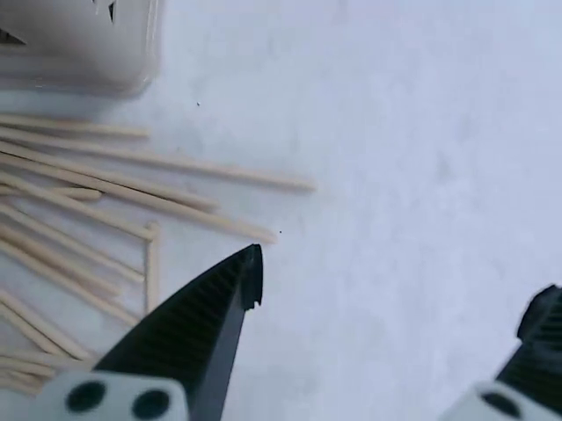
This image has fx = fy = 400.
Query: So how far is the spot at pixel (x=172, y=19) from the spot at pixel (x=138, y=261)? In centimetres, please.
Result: Just about 12.9cm.
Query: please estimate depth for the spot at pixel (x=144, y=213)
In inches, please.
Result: The spot at pixel (x=144, y=213) sits about 8.3in away.
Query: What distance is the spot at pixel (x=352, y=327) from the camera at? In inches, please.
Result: Roughly 8.2in from the viewpoint.
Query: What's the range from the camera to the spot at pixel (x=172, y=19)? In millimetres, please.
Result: Roughly 209mm from the viewpoint.
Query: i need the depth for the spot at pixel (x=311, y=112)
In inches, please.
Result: Approximately 8.2in.
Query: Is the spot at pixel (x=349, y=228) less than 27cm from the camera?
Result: yes
